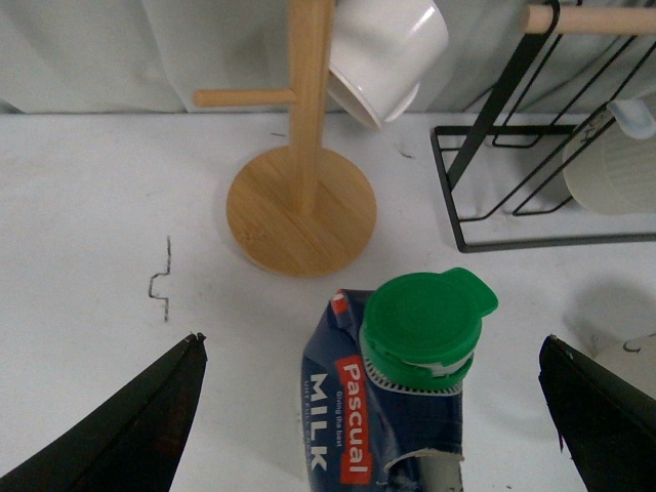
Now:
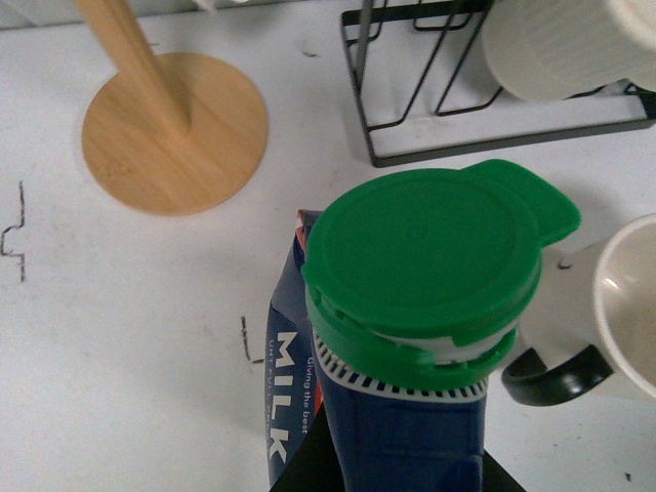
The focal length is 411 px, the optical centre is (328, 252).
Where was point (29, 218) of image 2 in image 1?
[174, 268]
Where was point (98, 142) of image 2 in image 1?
[240, 211]
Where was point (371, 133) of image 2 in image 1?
[461, 224]
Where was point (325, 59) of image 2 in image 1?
[419, 161]
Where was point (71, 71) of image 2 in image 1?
[213, 150]
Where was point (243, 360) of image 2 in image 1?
hidden
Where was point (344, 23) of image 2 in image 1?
[436, 134]
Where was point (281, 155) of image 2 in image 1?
[384, 235]
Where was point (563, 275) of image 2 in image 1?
[632, 356]
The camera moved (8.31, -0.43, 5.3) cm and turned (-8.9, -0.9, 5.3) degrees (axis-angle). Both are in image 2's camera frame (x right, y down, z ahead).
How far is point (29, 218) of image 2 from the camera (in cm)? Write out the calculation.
Match in image 1: (174, 268)
Lens distortion: small
Without the rotation = (174, 268) rotated by (8.9, 0.9, -5.3) degrees = (180, 218)
Disparity in x = 180 - 29 = 151 px
Pixels from centre = 180 - 328 = -148 px
Depth = (focal length * move right - pixels from centre * move ahead) / disparity = (411 * 8.31 - (-148) * 5.3) / 151 = (3415.41 - (-784.4)) / 151 = 4199.81 / 151 = 27.8 cm
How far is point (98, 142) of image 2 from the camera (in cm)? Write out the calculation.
Match in image 1: (240, 211)
Lens distortion: small
Without the rotation = (240, 211) rotated by (8.9, 0.9, -5.3) degrees = (238, 154)
Disparity in x = 238 - 98 = 140 px
Pixels from centre = 238 - 328 = -90 px
Depth = (focal length * move right - pixels from centre * move ahead) / disparity = (411 * 8.31 - (-90) * 5.3) / 140 = (3415.41 - (-477)) / 140 = 3892.41 / 140 = 27.8 cm
